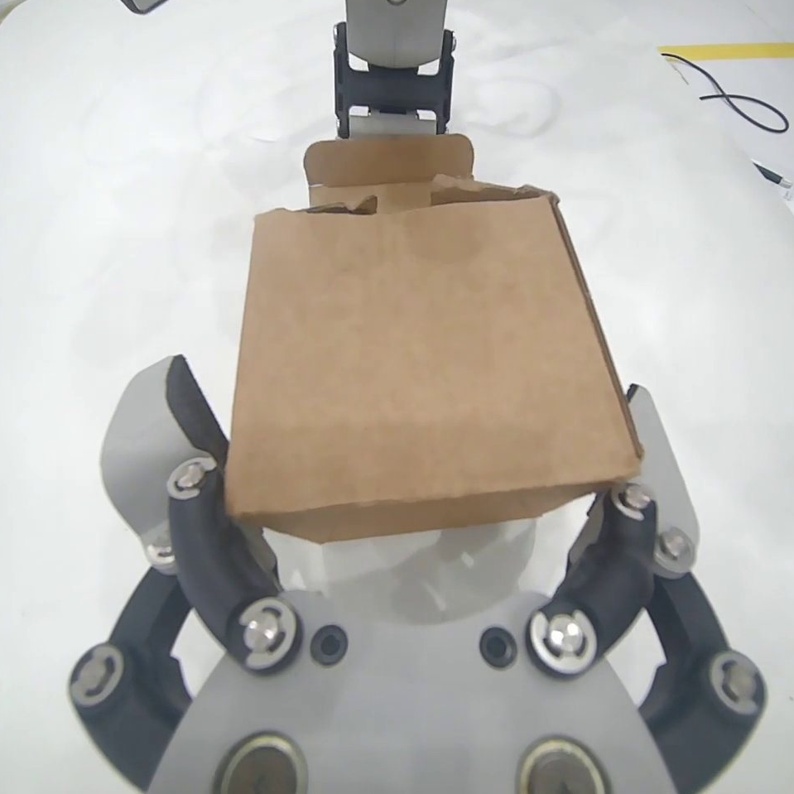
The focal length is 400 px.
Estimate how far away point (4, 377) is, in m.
0.176
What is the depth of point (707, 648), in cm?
6.6
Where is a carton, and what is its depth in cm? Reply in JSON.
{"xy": [414, 370], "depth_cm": 8.5}
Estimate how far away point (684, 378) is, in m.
0.171
